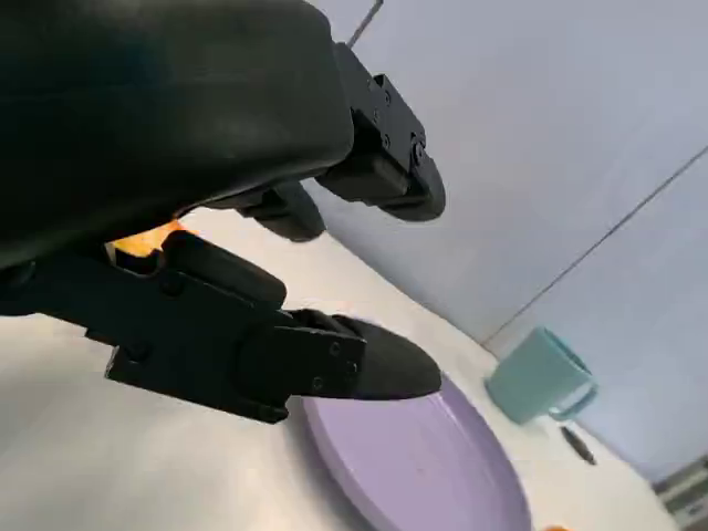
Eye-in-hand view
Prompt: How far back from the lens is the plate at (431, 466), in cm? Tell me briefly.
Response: Its depth is about 31.5 centimetres.

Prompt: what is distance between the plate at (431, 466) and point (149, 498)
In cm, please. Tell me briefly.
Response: About 20.8 centimetres.

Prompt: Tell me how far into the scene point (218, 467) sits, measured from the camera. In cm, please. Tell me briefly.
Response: The depth is 19.6 centimetres.

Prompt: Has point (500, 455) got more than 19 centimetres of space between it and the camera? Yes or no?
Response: Yes.

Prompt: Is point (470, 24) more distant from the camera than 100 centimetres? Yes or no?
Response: No.

